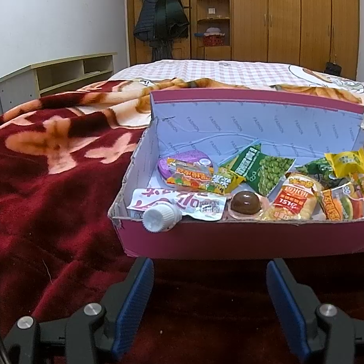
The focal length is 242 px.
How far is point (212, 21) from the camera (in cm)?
249.2
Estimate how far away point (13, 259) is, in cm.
15.8
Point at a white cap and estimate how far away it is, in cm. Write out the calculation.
Pixel: (159, 218)
Edge pixels: (154, 204), (169, 229)
Apparent size = sqrt((169 - 154)^2 + (229 - 204)^2) = 29 px
Actual size ≈ 1.7 cm
Depth = focal length * actual size / apparent size = 242 * 1.7 / 29 = 14.2 cm
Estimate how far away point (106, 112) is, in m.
0.404
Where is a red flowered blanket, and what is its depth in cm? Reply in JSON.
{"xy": [41, 186], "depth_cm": 23.5}
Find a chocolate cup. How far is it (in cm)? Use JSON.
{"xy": [245, 203], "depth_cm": 22.1}
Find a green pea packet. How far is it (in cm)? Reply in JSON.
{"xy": [267, 171], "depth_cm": 24.5}
